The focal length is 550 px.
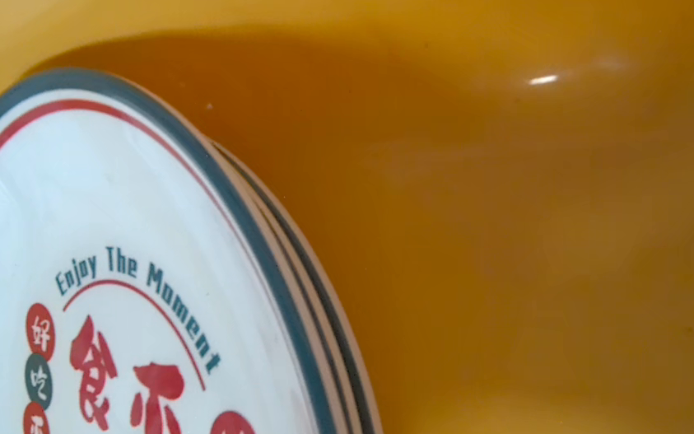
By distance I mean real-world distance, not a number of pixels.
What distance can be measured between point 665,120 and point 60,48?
0.459 ft

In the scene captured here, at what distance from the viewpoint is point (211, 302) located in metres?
0.127

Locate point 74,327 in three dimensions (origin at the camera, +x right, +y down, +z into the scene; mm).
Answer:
(-84, 32, 164)

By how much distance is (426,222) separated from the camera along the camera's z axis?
0.140 metres

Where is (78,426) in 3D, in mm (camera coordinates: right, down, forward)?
(-86, 62, 166)

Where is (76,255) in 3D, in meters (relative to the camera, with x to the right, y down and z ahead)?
(-0.078, 0.011, 0.157)

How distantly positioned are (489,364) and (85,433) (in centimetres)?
12.5

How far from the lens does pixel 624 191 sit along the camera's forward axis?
118 millimetres

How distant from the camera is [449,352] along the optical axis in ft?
0.443

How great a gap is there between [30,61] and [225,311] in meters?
0.085

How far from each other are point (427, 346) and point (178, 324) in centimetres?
6.4

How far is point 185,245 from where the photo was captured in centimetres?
12.8

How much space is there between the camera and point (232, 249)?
0.116 metres

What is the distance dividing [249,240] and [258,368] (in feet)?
0.092

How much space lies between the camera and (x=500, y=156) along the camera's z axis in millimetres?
131

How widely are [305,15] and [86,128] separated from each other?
62mm

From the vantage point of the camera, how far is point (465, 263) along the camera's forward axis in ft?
0.441

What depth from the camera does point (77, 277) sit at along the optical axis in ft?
0.522
